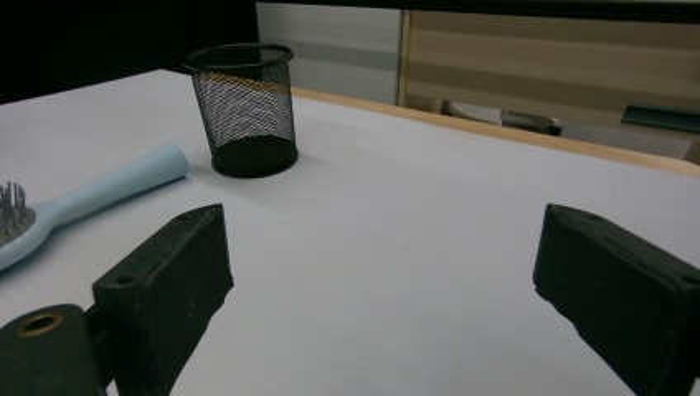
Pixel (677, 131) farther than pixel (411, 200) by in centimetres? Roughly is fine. 83 cm.
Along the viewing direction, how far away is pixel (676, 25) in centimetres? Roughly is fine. 100 cm.
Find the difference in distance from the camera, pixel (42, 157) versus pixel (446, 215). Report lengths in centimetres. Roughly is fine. 8 cm.
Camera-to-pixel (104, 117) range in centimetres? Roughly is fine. 45 cm.
